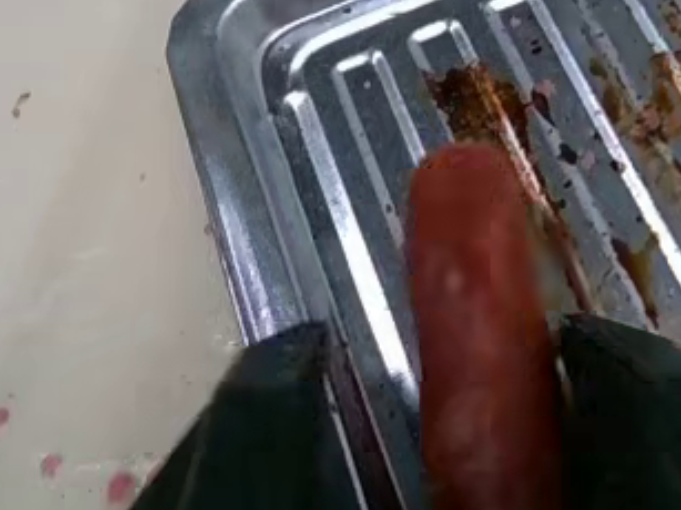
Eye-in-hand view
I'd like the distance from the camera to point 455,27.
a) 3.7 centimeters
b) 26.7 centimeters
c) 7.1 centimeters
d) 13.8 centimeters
d) 13.8 centimeters

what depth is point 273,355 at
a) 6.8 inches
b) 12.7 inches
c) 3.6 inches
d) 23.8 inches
c) 3.6 inches

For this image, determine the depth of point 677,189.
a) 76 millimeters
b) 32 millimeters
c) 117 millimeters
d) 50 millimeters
c) 117 millimeters

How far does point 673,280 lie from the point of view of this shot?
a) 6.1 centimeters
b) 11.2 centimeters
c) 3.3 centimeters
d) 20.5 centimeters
b) 11.2 centimeters

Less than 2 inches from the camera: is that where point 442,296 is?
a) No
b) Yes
a) No

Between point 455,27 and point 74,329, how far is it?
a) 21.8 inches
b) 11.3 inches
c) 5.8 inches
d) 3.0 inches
d) 3.0 inches

